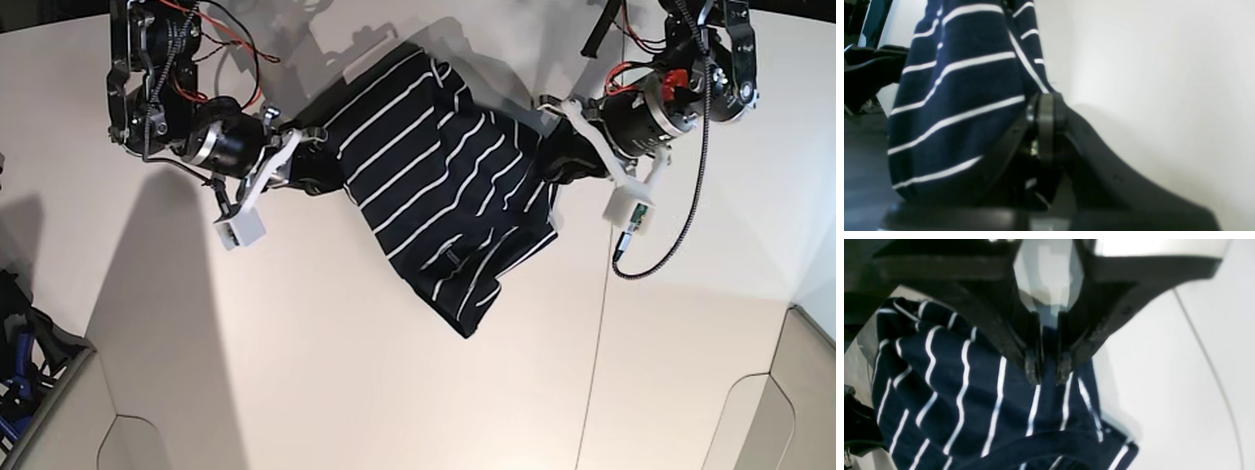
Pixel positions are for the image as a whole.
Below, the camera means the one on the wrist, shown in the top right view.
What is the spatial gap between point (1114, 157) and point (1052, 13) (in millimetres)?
144

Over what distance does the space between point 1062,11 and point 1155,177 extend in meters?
0.15

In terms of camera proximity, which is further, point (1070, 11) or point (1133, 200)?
point (1070, 11)

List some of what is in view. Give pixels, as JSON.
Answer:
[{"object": "cloth", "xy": [956, 105]}]

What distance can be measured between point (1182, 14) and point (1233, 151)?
0.08 m

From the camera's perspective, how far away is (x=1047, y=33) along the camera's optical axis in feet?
0.53

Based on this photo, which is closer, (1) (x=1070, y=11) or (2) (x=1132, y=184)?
(2) (x=1132, y=184)

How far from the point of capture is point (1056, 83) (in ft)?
0.50

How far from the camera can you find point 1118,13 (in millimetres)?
127

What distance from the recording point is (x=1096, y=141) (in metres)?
0.08

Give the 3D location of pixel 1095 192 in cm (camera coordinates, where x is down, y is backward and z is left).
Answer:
(2.8, -6.4, -1.7)

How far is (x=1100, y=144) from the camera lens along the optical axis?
0.244 feet

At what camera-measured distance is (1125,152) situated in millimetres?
120

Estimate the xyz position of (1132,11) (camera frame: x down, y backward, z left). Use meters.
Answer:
(-0.072, -0.121, -0.058)

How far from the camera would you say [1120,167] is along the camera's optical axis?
0.06 metres

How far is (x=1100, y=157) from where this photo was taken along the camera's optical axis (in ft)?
0.22
